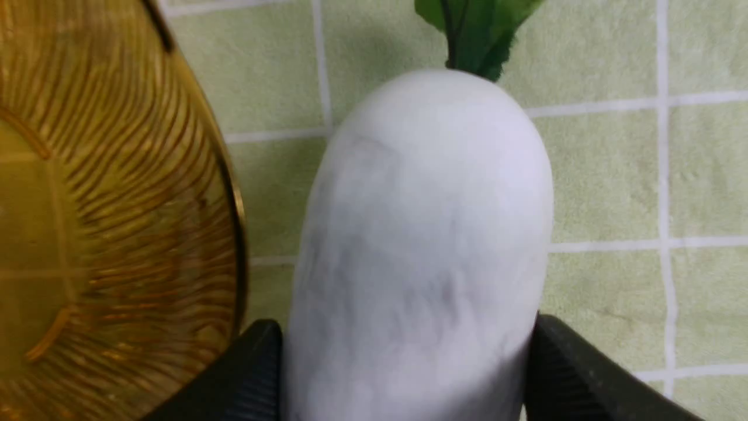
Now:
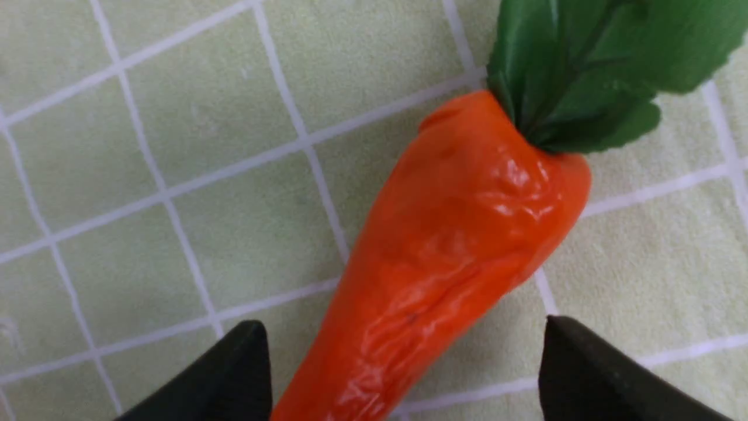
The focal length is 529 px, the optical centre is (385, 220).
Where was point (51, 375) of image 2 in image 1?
out of view
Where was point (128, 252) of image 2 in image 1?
out of view
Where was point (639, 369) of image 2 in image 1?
on the gripper
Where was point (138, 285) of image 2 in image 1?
out of view
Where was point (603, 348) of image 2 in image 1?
on the gripper
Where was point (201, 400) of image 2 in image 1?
on the gripper
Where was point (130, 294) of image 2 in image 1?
out of view
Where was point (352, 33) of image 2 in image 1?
out of view
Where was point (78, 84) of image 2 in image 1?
out of view
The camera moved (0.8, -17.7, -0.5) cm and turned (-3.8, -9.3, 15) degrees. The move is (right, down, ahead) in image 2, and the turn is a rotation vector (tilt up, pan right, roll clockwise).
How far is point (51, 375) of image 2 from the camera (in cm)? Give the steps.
In image 1: out of view, so can't triangulate
Estimated depth ≈ 17.9 cm
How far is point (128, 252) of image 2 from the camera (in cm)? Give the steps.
In image 1: out of view, so can't triangulate
Estimated depth ≈ 16.2 cm
